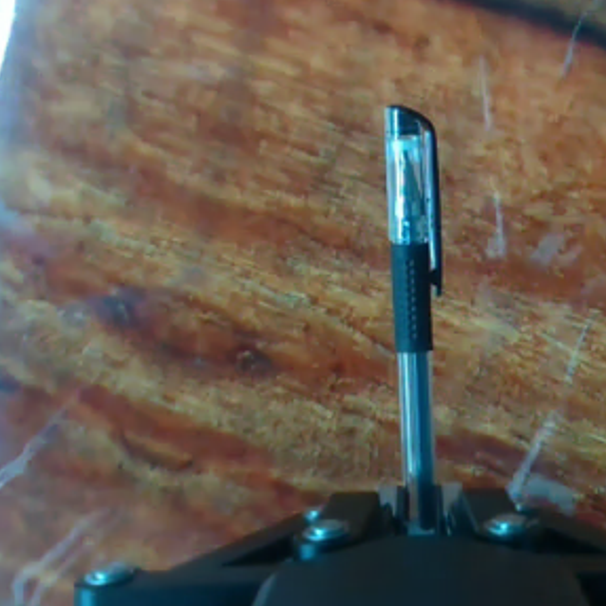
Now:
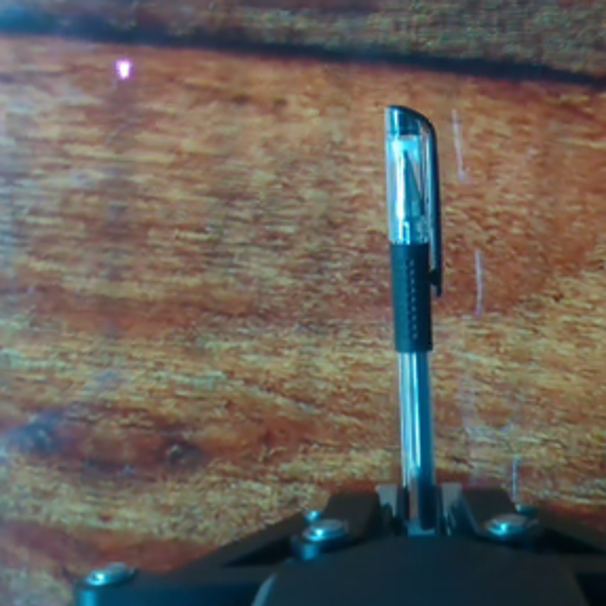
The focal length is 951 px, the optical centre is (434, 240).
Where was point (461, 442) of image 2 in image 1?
[528, 422]
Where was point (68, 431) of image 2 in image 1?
[147, 312]
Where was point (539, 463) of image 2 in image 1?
[603, 462]
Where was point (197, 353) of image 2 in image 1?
[286, 272]
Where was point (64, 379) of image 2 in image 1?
[151, 262]
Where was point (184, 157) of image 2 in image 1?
[310, 74]
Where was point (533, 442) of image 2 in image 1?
[601, 441]
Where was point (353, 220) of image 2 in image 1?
[472, 181]
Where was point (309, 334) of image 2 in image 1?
hidden
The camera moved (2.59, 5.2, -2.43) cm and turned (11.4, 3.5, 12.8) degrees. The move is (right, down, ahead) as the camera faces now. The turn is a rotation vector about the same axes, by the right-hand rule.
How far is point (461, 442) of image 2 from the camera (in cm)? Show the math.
Match in image 1: (528, 422)
Lens distortion: small
With the camera's turn undone = (528, 422) rotated by (-11.4, -3.5, -12.8) degrees = (535, 605)
Disparity in y = 605 - 442 = 163 px
Pixels from centre = 605 - 240 = 365 px
Depth = (focal length · move down - pixels from centre · move ahead) / disparity = (951 · 5.2 - 365 · (-2.43)) / 163 = (4945.2 - (-886.95)) / 163 = 5832.15 / 163 = 35.8 cm
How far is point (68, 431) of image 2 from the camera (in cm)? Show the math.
Match in image 1: (147, 312)
Lens distortion: small
With the camera's turn undone = (147, 312) rotated by (-11.4, -3.5, -12.8) degrees = (115, 584)
Disparity in y = 584 - 431 = 153 px
Pixels from centre = 584 - 240 = 344 px
Depth = (focal length · move down - pixels from centre · move ahead) / disparity = (951 · 5.2 - 344 · (-2.43)) / 153 = (4945.2 - (-835.92)) / 153 = 5781.12 / 153 = 37.8 cm
